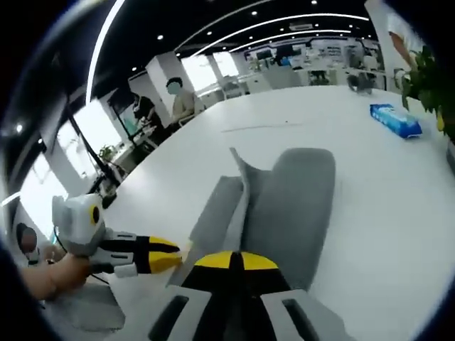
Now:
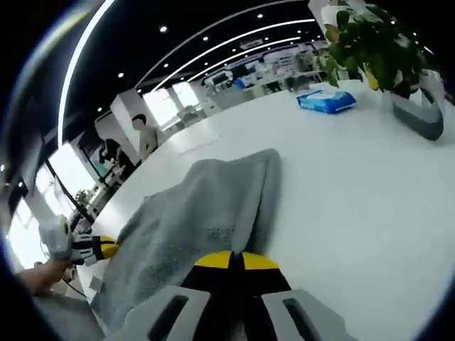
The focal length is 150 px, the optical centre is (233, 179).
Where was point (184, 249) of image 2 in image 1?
hidden
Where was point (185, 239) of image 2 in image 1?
hidden
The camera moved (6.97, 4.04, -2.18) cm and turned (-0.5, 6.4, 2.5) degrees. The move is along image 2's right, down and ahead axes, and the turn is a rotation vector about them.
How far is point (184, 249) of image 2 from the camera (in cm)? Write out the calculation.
Match in image 1: hidden, so can't triangulate
Depth by eye: about 11.7 cm
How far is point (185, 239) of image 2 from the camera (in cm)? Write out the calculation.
Match in image 1: hidden, so can't triangulate
Depth by eye: about 12.1 cm
